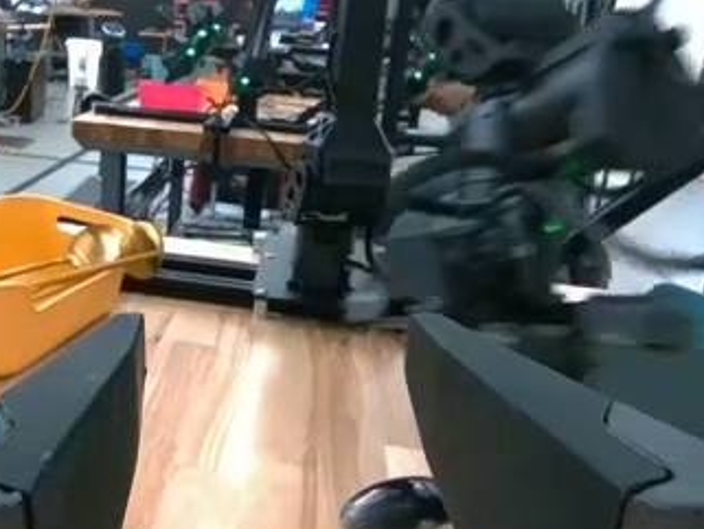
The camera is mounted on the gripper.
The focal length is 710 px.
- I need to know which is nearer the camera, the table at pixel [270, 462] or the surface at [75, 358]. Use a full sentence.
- Between the surface at [75, 358] and the table at pixel [270, 462], the nearer to the camera turns out to be the surface at [75, 358].
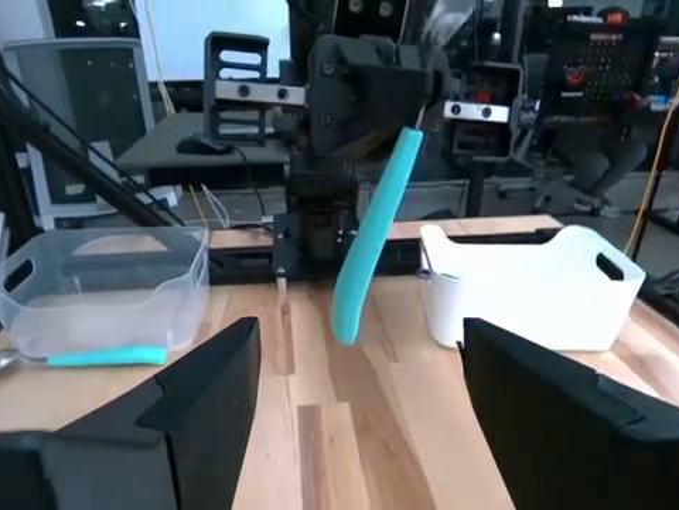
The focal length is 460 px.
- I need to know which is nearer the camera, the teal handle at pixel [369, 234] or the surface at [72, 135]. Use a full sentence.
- Between the surface at [72, 135] and the teal handle at pixel [369, 234], the nearer to the camera turns out to be the teal handle at pixel [369, 234].
